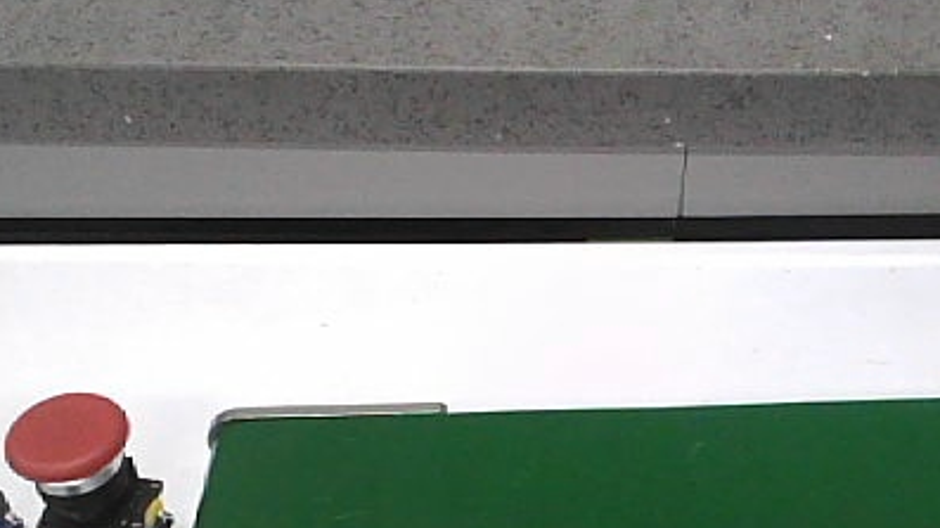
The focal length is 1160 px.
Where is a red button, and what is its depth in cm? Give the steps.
Pixel: (65, 439)
Edge pixels: (8, 438), (126, 438)
Size in the image = 126 - 8 = 118 px
Actual size ≈ 3.7 cm
Depth = focal length · actual size / size in the image = 1160 · 3.7 / 118 = 36.4 cm
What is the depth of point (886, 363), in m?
0.524
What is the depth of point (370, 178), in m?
0.559
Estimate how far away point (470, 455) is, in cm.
38.5
